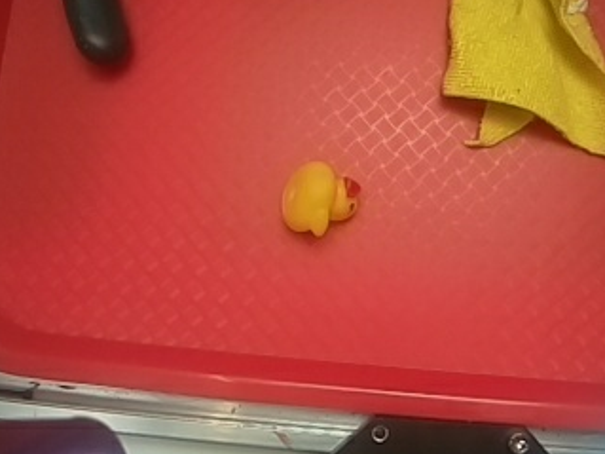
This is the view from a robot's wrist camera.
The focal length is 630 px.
### Please compute the straight-line distance between the spot at (277, 168) and the tray seen at (349, 380). (in cm) Leave out the unit.
10.6

### What's the depth of the spot at (467, 82) in this frame (cm)? Leave out the unit.
28.8

### Judging from the image, how far is the spot at (340, 430) from the spot at (425, 75) (cm)? Leave out the unit.
17.5

### Give the 3D distance separating the spot at (467, 82) and the spot at (380, 143). (in cm) Leave out the unit.
5.0

### how far between the spot at (277, 69) and the spot at (541, 168)
(in cm) Leave out the unit.
13.7

### Please tell me the depth of the tray seen at (349, 380) as seen from the camera. (in cm) Leave out the unit.
28.8

